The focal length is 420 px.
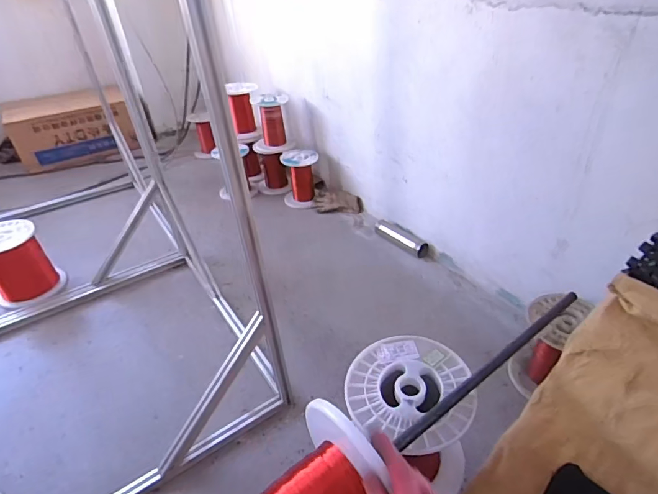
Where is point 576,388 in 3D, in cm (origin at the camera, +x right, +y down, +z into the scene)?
(37.8, 21.5, 60.1)

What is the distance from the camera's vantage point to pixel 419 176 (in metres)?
1.450

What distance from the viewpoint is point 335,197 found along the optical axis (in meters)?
1.865

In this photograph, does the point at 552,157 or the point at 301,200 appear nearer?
the point at 552,157

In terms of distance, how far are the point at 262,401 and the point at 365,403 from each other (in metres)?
0.608

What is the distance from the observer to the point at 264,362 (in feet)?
3.954

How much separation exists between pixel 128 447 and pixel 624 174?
134.7 cm

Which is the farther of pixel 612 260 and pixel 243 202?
pixel 612 260

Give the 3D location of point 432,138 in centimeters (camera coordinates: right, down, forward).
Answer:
(34.5, -35.8, 134.6)

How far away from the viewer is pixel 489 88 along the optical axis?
1.105 m

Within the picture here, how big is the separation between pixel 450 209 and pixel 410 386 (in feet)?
2.849

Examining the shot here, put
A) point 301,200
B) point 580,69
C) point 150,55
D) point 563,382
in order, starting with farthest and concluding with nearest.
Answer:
1. point 150,55
2. point 301,200
3. point 580,69
4. point 563,382

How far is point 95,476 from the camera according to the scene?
1038mm

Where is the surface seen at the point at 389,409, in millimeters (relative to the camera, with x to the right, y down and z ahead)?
(91, 239, 609)

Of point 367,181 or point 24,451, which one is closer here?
point 24,451

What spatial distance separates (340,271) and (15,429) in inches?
38.05

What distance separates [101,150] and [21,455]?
177.1 centimetres

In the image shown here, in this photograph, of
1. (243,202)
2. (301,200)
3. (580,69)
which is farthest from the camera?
(301,200)

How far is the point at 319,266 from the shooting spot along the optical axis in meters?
1.593

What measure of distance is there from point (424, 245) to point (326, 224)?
46.6 centimetres

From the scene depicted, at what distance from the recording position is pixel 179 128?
7.990 feet

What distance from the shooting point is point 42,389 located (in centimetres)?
123.8

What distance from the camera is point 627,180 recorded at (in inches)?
34.54
